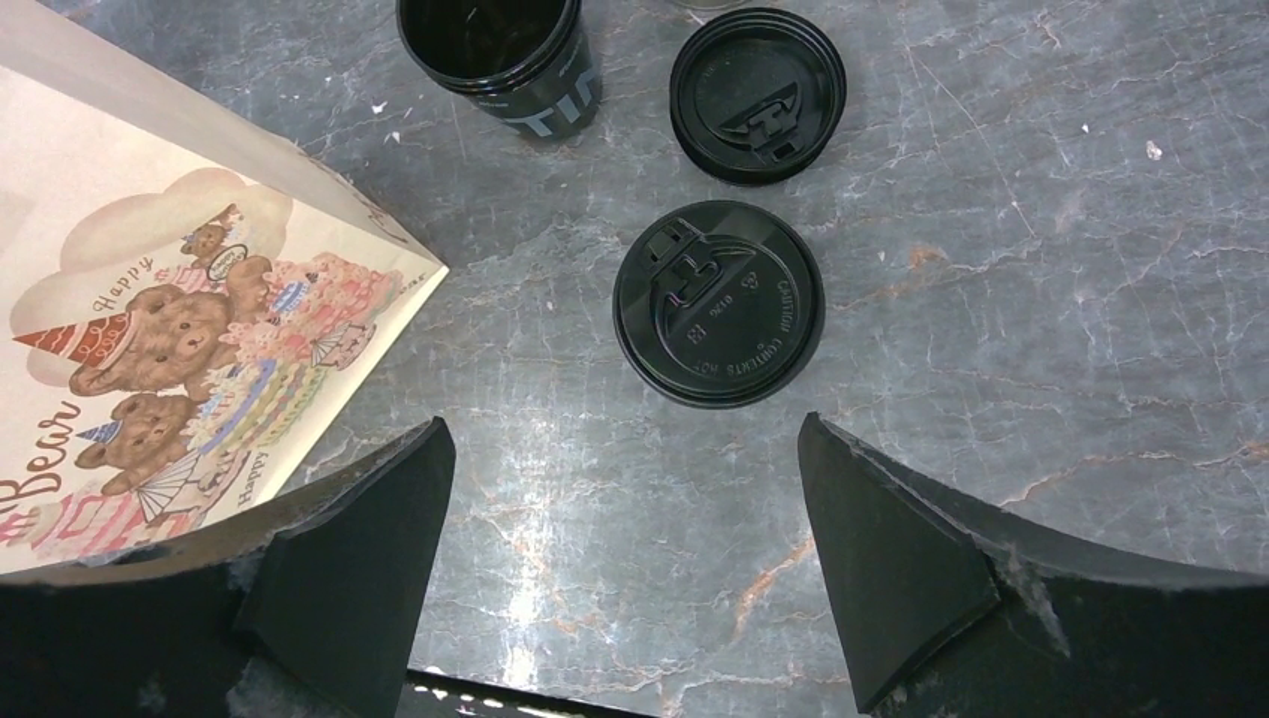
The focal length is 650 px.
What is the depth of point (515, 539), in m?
0.38
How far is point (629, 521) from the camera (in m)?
0.37
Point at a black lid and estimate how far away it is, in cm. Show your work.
Location: (720, 290)
Endpoints: (614, 304), (822, 304)
Apparent size = 822 - 614 = 208 px
Actual size ≈ 8.6 cm
Depth = focal length × actual size / apparent size = 650 × 8.6 / 208 = 26.9 cm
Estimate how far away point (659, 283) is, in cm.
27.2
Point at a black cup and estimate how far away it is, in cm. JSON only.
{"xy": [500, 51], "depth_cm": 35.2}
